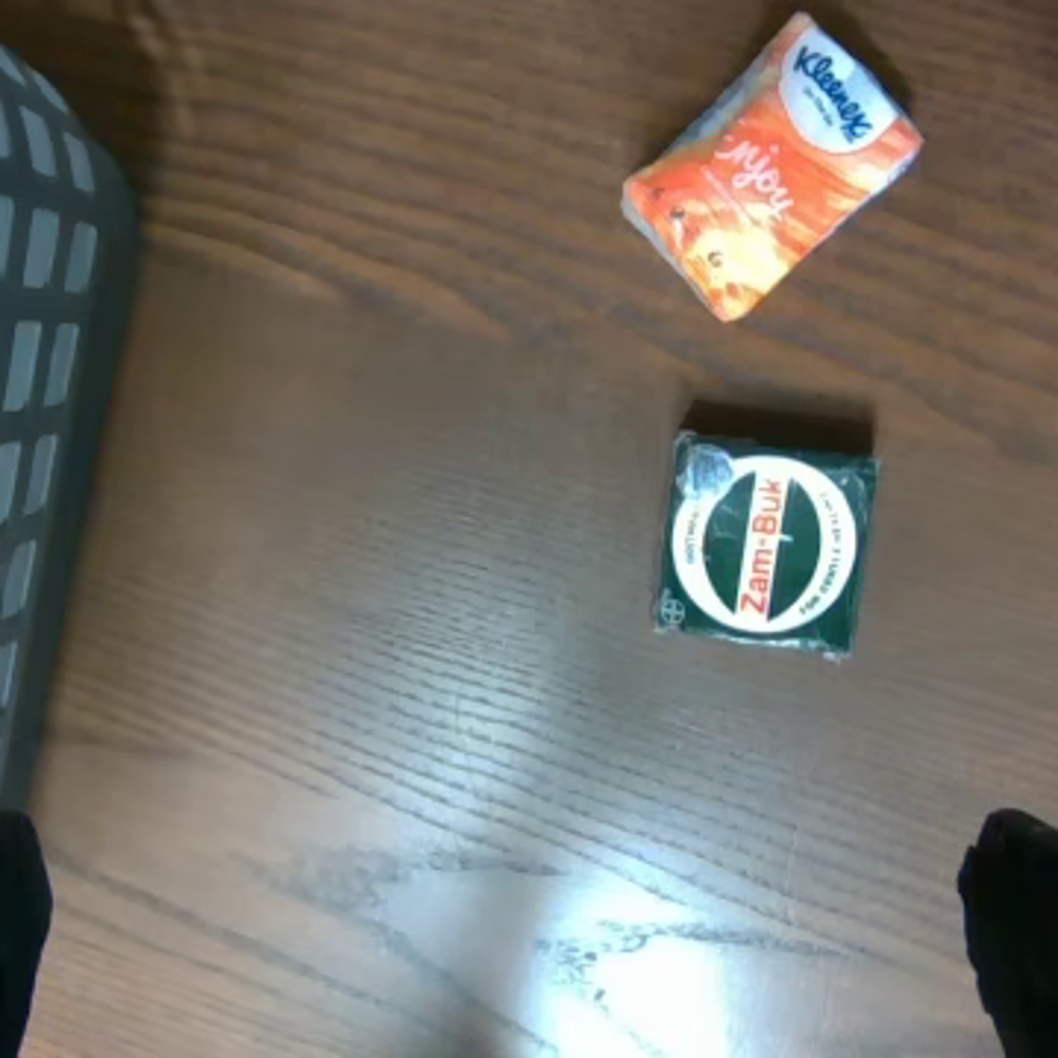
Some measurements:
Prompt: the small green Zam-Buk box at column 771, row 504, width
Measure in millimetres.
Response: roughly 60 mm

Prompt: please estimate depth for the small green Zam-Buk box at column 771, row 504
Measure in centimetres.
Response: roughly 29.4 cm

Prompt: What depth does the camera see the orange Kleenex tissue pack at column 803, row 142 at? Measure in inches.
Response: roughly 10.7 in

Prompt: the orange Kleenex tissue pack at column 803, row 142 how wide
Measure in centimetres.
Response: roughly 5.0 cm

